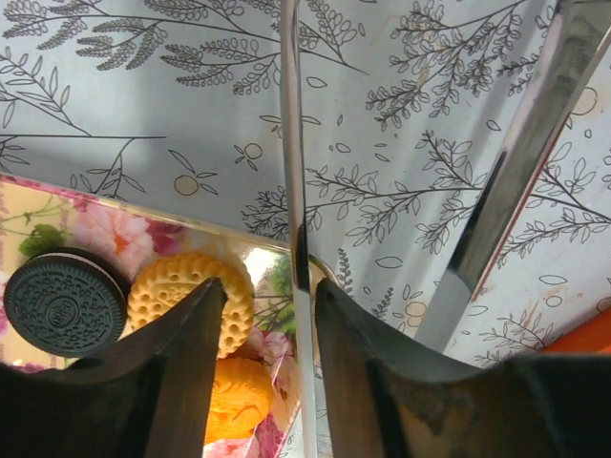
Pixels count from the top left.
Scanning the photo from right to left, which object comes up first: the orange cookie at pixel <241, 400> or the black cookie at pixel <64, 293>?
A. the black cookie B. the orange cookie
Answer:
B. the orange cookie
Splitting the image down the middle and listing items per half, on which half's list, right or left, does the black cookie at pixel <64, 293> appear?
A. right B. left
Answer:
B. left
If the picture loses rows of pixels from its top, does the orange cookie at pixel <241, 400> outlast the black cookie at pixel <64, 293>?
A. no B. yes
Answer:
B. yes
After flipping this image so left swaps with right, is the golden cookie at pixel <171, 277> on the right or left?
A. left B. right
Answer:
B. right
